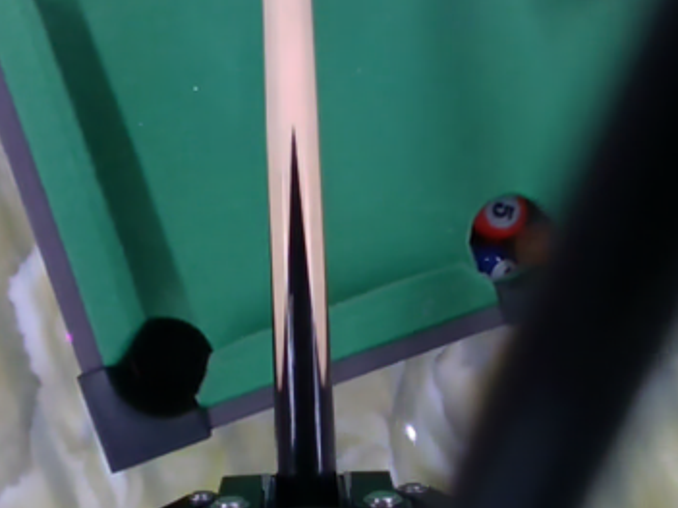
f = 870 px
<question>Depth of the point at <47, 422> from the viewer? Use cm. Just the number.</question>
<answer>39.3</answer>
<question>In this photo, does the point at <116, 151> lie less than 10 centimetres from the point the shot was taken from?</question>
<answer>no</answer>
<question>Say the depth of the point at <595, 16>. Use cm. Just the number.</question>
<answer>34.8</answer>
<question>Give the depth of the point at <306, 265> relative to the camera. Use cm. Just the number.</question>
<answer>16.7</answer>
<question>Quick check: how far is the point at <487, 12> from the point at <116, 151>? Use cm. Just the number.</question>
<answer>15.5</answer>
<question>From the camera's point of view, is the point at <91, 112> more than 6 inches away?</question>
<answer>yes</answer>
